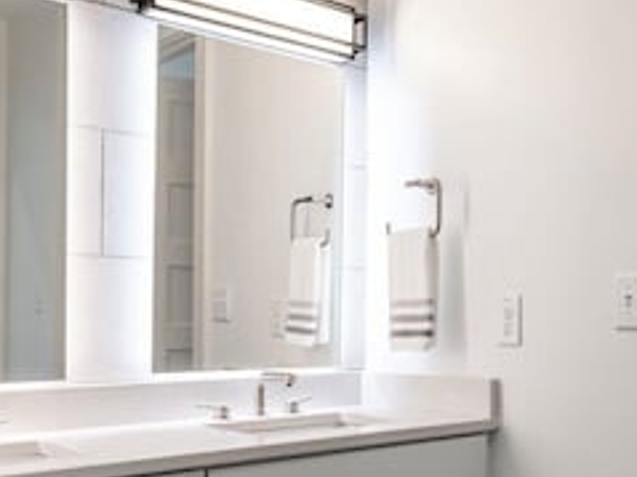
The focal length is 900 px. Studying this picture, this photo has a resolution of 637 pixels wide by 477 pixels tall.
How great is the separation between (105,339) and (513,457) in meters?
1.04

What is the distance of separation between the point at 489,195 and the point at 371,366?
0.68m

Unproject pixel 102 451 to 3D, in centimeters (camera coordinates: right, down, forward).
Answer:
(-41, 42, 188)

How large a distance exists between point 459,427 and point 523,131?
75 centimetres

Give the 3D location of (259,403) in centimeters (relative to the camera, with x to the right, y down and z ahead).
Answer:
(-15, 45, 251)

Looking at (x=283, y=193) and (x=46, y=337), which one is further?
(x=283, y=193)

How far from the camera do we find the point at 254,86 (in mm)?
2648

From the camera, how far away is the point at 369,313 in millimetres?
2724

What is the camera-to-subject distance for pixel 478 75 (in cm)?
237

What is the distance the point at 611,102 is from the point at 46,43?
1.32m

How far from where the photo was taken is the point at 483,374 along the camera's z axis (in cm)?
229

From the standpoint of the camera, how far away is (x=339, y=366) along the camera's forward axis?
8.85 ft

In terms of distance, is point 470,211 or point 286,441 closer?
point 286,441

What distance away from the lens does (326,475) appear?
1980mm

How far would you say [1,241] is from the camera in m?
2.27

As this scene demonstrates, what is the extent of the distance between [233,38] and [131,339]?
0.85 metres

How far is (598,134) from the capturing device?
2.03m

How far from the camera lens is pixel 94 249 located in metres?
2.35

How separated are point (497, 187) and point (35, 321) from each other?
1.13m

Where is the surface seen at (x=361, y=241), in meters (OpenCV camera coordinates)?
(0.14, 0.01, 2.76)
